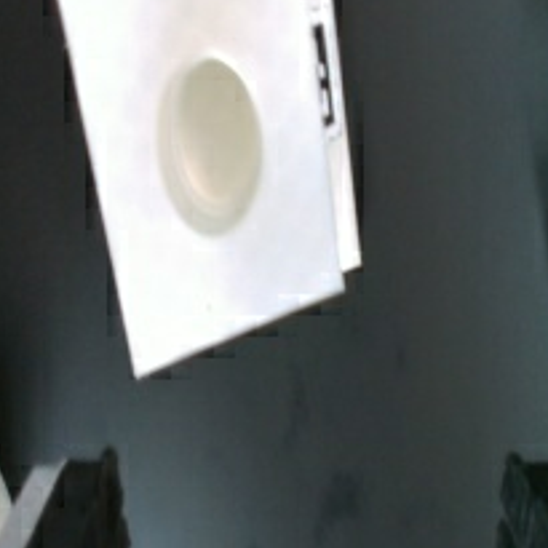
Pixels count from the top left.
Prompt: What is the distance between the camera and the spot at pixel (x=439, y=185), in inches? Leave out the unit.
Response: 6.7

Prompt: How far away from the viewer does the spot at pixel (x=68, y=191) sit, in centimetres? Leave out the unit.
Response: 16.6

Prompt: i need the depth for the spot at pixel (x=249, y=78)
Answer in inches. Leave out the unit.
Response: 3.9

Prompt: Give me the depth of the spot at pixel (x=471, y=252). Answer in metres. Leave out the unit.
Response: 0.176

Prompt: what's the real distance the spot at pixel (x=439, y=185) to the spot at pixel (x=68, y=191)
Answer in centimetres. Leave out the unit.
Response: 14.8

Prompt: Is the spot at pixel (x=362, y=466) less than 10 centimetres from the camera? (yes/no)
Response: no

